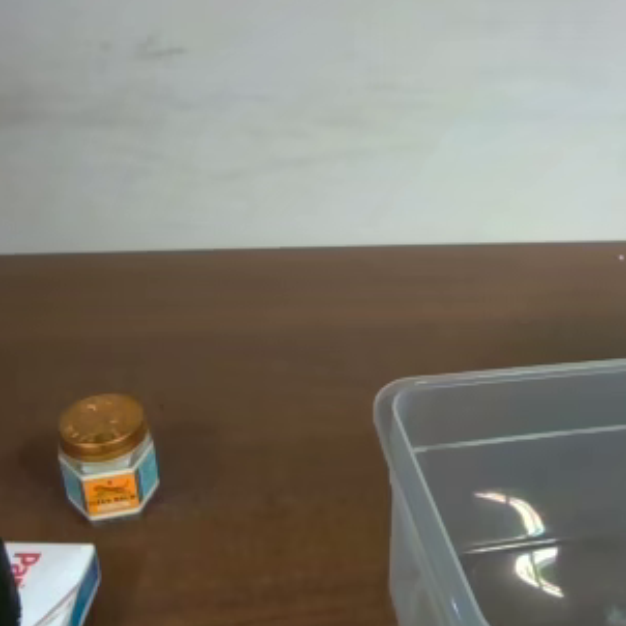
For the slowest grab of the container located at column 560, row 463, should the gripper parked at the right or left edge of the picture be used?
Left.
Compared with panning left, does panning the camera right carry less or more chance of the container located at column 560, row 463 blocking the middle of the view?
More.
